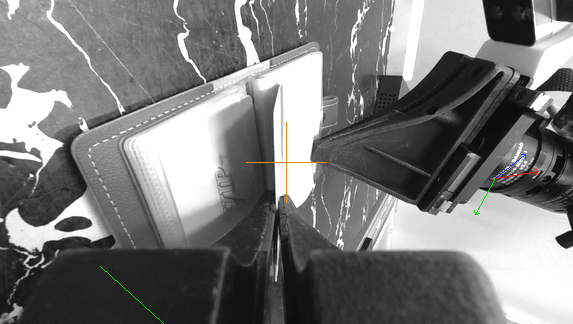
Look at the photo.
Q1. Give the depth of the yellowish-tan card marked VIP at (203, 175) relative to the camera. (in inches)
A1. 4.6

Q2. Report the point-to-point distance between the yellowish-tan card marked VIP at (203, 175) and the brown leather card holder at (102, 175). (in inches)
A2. 1.5

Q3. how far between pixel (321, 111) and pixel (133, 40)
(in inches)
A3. 5.2

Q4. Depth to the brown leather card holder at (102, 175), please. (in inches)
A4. 3.5

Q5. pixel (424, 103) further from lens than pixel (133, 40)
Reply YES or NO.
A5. YES

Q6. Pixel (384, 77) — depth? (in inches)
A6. 14.0

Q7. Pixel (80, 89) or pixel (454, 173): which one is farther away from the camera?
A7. pixel (454, 173)

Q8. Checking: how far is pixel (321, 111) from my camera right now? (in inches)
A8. 7.9

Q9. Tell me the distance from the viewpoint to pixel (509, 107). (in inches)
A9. 6.8

